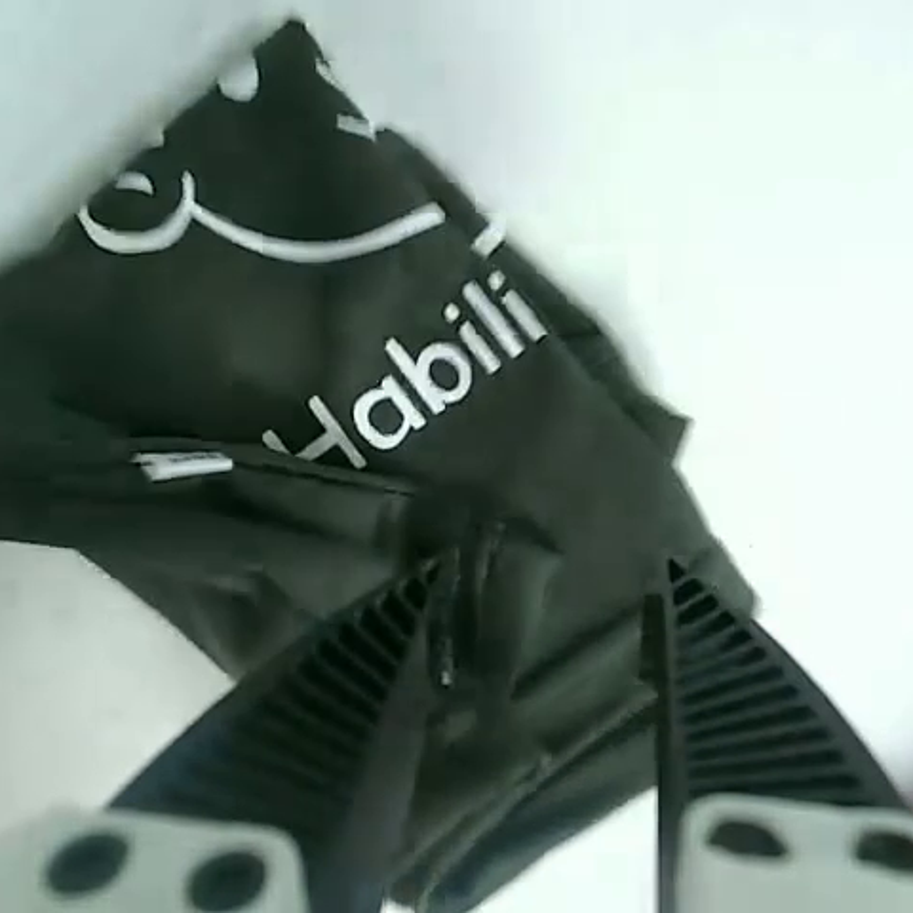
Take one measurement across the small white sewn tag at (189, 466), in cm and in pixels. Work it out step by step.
Real size ≈ 2.0 cm
Edges: (140, 468), (233, 465)
Size in the image = √((233 − 140)² + (468 − 465)²) = 93 px
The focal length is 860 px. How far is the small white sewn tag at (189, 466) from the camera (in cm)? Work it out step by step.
Depth = focal length × real size / size in the image = 860 × 2.0 / 93 = 18.5 cm
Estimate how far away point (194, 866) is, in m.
0.071
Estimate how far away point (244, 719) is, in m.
0.094
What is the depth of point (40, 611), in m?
0.205
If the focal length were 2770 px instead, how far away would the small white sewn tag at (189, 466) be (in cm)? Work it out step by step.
Depth = focal length × real size / size in the image = 2770 × 2.0 / 93 = 59.6 cm
